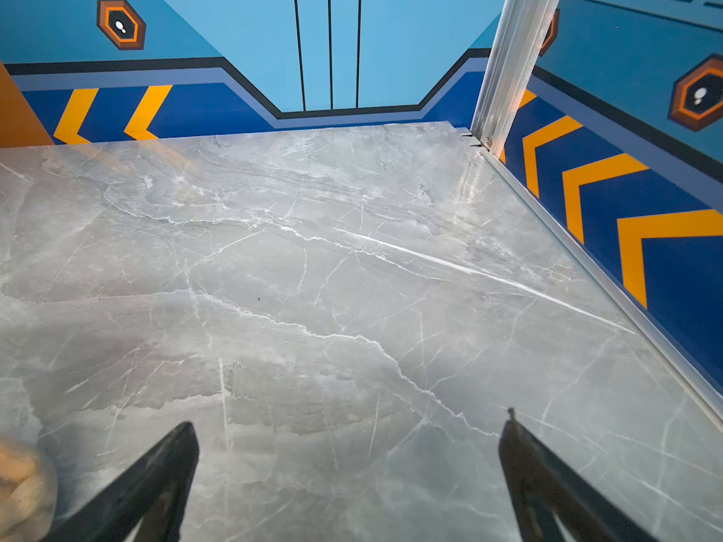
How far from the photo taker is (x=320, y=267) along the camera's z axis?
0.804 feet

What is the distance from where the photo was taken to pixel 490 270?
25.1cm

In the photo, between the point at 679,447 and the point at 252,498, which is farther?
the point at 679,447

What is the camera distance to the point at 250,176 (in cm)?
32.6

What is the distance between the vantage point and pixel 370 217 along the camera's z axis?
0.288 metres

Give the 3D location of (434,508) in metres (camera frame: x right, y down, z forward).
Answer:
(0.035, 0.106, 0.149)

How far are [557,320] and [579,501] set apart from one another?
181 mm

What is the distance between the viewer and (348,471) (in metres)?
0.156

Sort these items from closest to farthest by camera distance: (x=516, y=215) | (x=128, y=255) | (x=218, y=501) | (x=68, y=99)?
(x=218, y=501) < (x=128, y=255) < (x=516, y=215) < (x=68, y=99)

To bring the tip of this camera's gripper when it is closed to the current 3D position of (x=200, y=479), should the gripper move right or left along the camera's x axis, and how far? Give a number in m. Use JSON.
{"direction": "left", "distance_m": 0.077}

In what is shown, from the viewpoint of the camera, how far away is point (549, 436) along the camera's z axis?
17.3 cm

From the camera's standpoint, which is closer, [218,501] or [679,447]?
[218,501]

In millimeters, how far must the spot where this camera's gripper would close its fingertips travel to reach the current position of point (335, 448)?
78

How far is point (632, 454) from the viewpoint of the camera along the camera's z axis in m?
0.170

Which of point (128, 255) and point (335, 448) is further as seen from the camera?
point (128, 255)

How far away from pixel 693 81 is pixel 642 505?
0.913ft

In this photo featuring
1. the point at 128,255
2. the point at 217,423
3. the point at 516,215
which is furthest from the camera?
the point at 516,215

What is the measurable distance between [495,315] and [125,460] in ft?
0.773

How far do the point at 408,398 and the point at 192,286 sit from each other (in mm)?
173

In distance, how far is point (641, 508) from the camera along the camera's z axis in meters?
0.154

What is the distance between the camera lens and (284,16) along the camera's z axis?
0.350m

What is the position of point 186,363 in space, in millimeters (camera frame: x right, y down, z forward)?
(-110, 54, 187)

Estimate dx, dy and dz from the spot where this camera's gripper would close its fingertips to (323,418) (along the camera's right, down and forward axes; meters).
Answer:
(-0.018, 0.029, 0.076)

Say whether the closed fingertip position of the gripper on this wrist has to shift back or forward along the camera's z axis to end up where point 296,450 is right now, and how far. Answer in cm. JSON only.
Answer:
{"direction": "forward", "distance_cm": 6.5}

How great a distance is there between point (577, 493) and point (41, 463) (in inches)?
8.15

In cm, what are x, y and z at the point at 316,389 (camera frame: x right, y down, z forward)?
(-2.7, 6.6, 18.2)

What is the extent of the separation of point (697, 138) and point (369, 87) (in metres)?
0.330
